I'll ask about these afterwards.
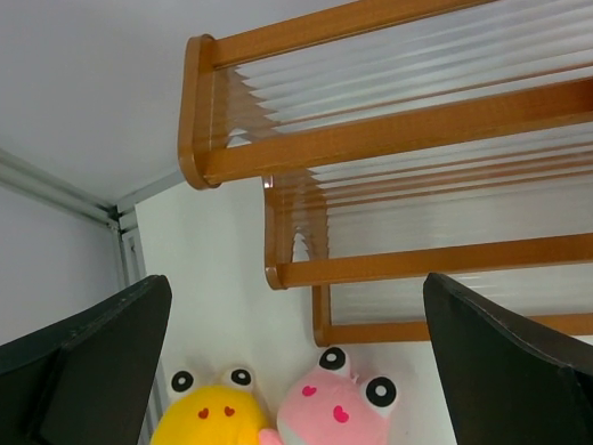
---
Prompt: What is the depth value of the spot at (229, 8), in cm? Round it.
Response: It's about 46cm away.

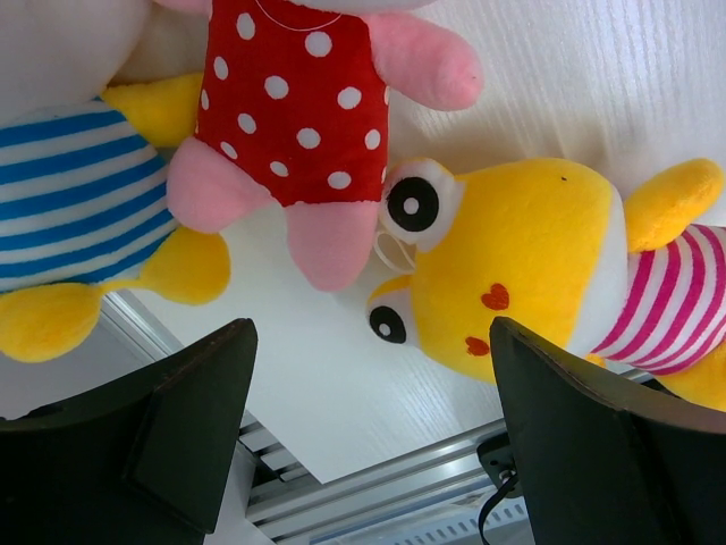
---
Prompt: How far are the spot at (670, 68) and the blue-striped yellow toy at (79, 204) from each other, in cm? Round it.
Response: It's about 27cm.

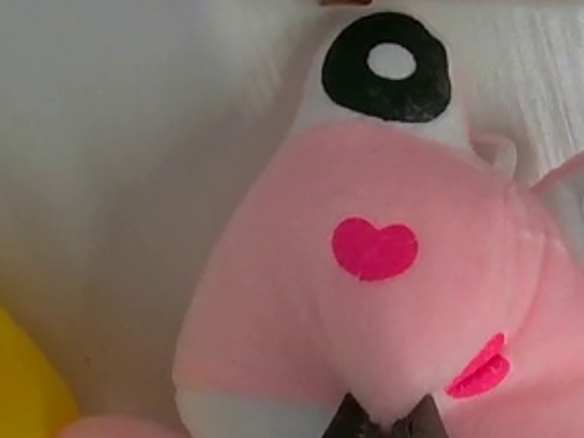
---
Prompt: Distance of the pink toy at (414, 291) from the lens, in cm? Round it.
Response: Its depth is about 14cm.

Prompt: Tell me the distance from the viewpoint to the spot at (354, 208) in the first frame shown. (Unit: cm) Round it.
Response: 54cm, roughly.

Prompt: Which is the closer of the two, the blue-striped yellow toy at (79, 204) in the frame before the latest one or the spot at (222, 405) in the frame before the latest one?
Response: That would be the spot at (222, 405) in the frame before the latest one.

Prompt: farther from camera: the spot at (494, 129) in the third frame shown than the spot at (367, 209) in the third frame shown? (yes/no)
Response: yes

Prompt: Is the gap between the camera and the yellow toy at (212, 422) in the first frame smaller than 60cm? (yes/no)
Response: yes

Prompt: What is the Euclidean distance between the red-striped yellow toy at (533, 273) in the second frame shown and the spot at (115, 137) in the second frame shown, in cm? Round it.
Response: roughly 17cm

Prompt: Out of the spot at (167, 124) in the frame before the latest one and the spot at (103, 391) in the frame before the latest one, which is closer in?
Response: Going with the spot at (103, 391) in the frame before the latest one.

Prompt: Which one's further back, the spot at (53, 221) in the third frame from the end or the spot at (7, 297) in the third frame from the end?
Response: That would be the spot at (53, 221) in the third frame from the end.

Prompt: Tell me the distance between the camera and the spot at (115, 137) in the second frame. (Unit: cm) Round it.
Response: Depth: 17cm.

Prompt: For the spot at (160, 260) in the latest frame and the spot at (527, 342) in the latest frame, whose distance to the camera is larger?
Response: The spot at (160, 260) in the latest frame is further.

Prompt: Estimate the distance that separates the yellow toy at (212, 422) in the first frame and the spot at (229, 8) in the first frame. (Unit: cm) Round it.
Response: About 42cm.

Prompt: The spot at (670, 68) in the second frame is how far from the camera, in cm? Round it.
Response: 21cm or so.

